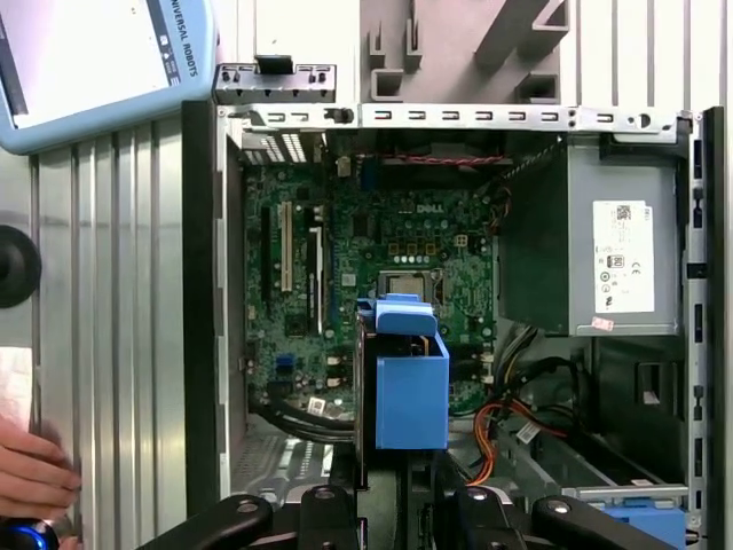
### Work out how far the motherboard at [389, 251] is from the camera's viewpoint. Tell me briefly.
44.1 centimeters or so.

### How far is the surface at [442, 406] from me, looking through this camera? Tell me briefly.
Roughly 12.2 centimeters from the viewpoint.

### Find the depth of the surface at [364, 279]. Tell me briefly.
Depth: 44.6 centimeters.

